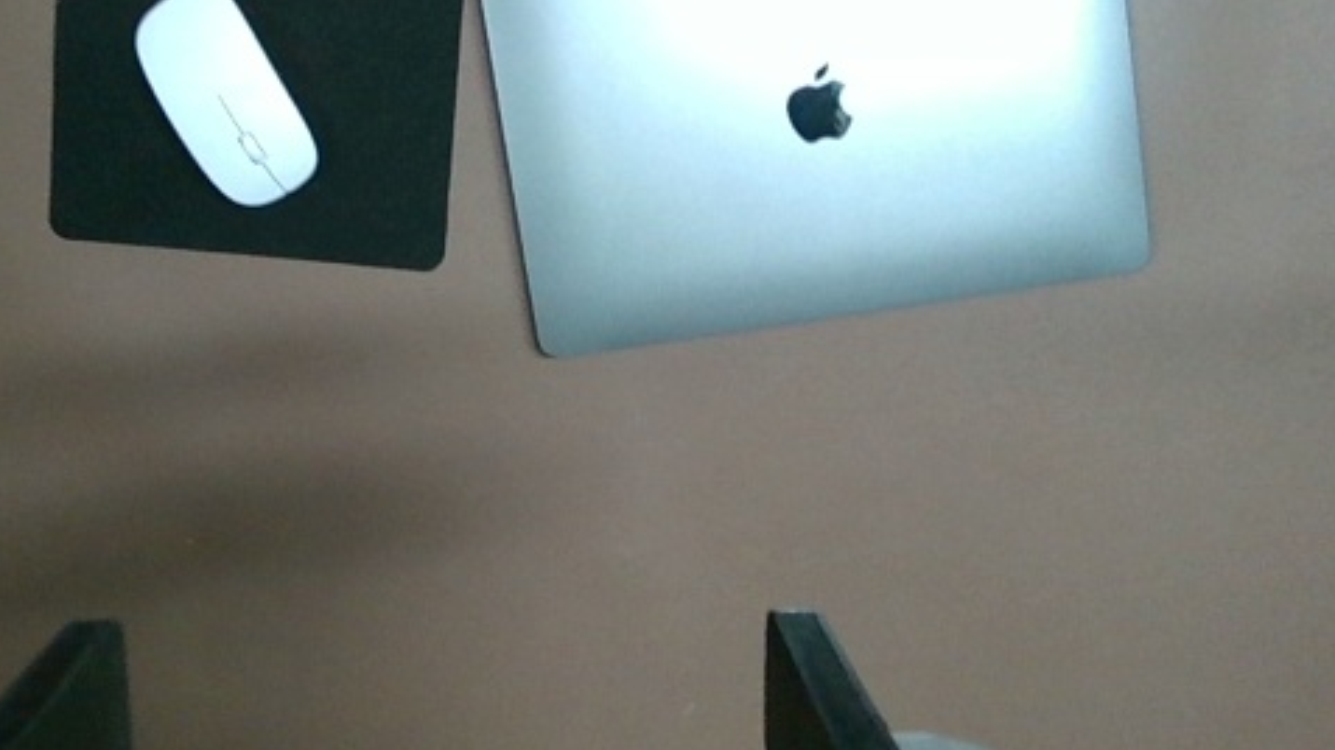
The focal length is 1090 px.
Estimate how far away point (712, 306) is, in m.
0.539
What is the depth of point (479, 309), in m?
0.550
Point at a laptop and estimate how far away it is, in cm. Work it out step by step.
Position in the image: (813, 99)
Opposite edges: (507, 149), (1128, 48)
Apparent span = √((1128 - 507)² + (149 - 48)²) = 629 px
Actual span ≈ 30.2 cm
Distance = focal length · actual span / apparent span = 1090 · 30.2 / 629 = 52.3 cm
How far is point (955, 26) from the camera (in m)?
0.518
